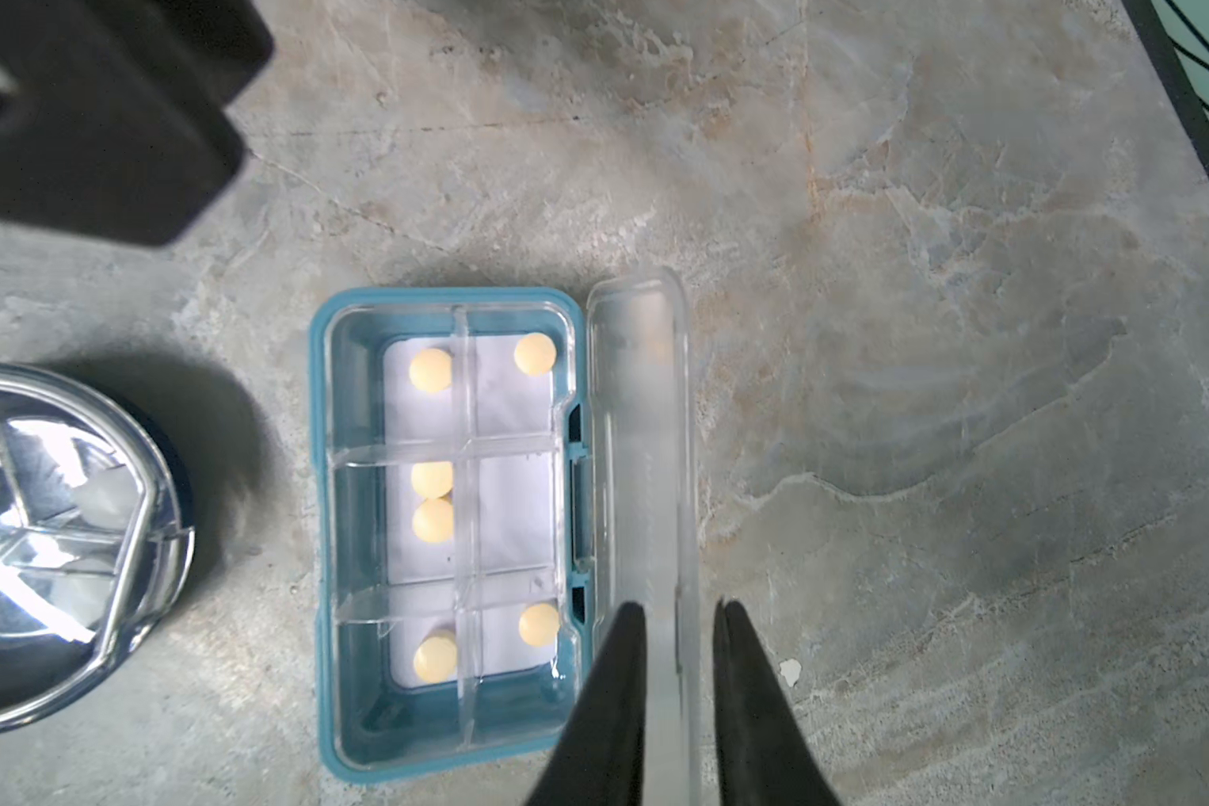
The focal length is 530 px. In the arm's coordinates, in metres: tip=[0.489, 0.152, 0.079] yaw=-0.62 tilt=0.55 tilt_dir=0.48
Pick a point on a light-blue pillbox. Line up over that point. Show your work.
Light-blue pillbox: pixel (453, 516)
Going straight down, the gripper lands at: (606, 505)
Gap right in the image ≈ -0.044 m
Gap up in the image ≈ 0.003 m
Image right, in the arm's axes = (cos(yaw), sin(yaw)) = (cos(-0.62), sin(-0.62)) = (0.814, -0.581)
Image up, in the arm's axes = (-sin(yaw), cos(yaw)) = (0.581, 0.814)
Move = gap right × image right + gap up × image up = -0.044 × (0.814, -0.581) + 0.003 × (0.581, 0.814) = (-0.034, 0.028) m
Goal = tip + move = (0.489, 0.152) + (-0.034, 0.028) = (0.455, 0.180) m
Length of the move = √((-0.034)² + 0.028²) = 0.044 m
Lined up before moving (within 0.02 m)? 0.044 ≥ 0.02, so no
